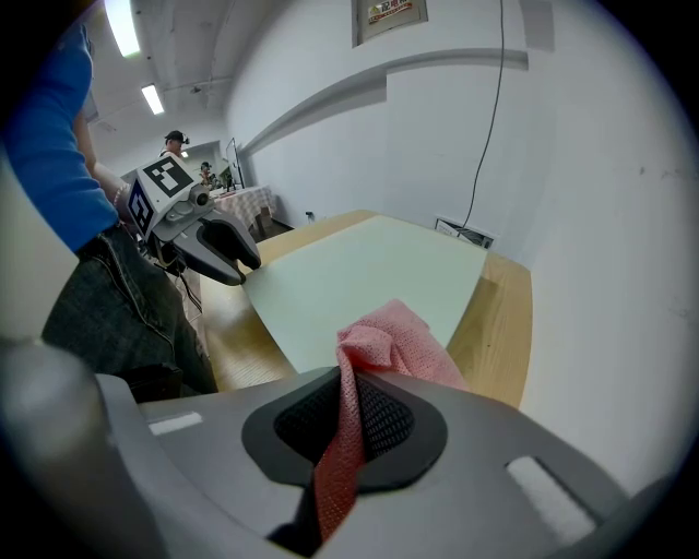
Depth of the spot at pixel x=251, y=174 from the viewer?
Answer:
2623 mm
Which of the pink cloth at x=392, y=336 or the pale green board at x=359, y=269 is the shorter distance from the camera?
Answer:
The pink cloth
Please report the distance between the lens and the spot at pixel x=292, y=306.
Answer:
163 mm
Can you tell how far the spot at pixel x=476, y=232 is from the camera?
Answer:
622 mm
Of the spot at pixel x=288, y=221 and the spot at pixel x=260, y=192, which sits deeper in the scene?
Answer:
The spot at pixel x=288, y=221
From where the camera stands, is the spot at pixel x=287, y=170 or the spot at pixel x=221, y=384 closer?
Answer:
The spot at pixel x=221, y=384
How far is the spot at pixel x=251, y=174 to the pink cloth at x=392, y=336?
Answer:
3881 mm
